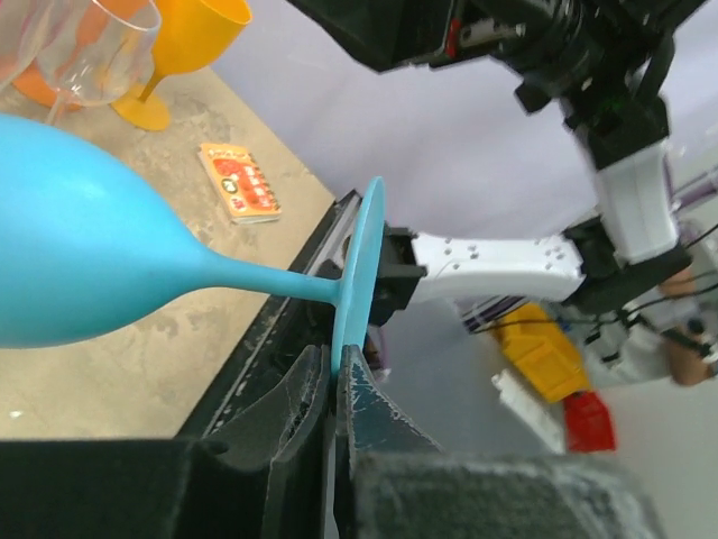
Can you estimate how far the surface at <592, 137> is from the surface at <231, 410>? A rough figure will do. Don't use digits. -> three hundred sixty-nine millimetres
Please report the distance between the lens and the surface at <231, 410>. A rough figure will do. Don't use digits. -> four hundred twenty-nine millimetres
Roughly how far is the surface at <186, 421> from the surface at <36, 84> in the actual scene? A rough figure will do. Don't use digits. -> three hundred thirty-eight millimetres
